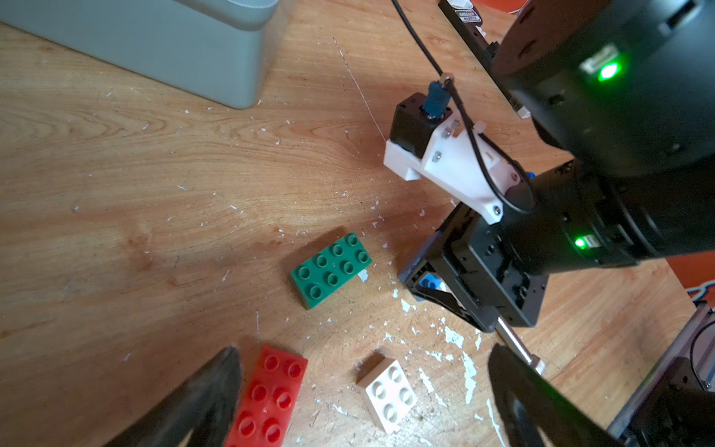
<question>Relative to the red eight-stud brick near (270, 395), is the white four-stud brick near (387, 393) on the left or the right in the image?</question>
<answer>Right.</answer>
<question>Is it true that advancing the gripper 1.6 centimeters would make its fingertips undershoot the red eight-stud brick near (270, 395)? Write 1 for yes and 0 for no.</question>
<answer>1</answer>
